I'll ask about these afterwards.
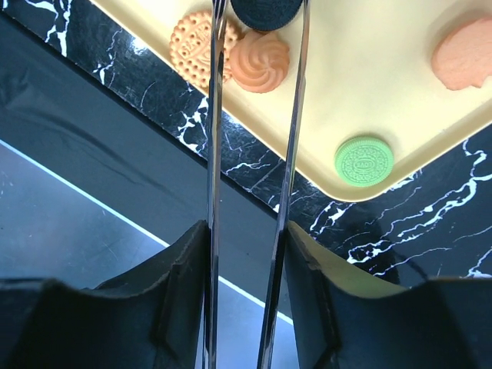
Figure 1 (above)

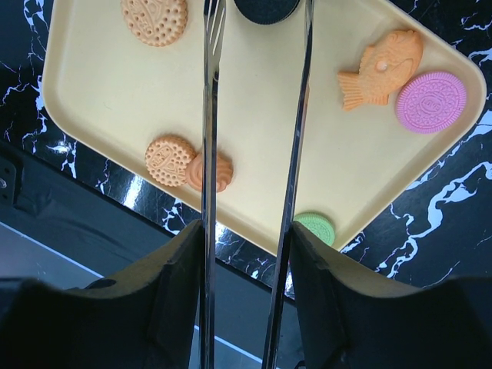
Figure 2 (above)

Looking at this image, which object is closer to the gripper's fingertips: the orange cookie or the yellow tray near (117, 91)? orange cookie
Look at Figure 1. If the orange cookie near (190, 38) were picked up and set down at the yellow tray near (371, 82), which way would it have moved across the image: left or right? right
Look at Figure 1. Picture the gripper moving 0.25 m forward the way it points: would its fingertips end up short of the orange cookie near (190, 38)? No.
